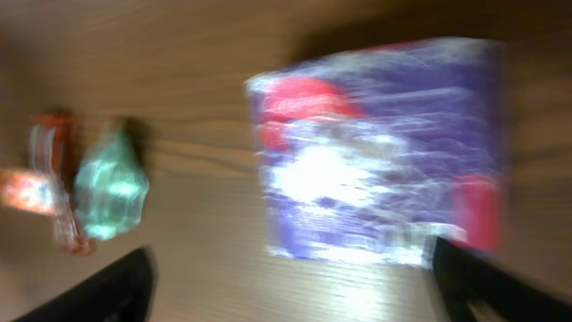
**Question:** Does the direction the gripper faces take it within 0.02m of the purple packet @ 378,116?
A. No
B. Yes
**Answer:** A. No

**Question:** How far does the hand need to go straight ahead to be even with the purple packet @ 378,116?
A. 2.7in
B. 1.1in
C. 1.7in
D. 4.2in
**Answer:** A. 2.7in

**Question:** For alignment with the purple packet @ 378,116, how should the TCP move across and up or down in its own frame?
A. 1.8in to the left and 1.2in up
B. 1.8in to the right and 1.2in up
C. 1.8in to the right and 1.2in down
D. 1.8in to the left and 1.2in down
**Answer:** B. 1.8in to the right and 1.2in up

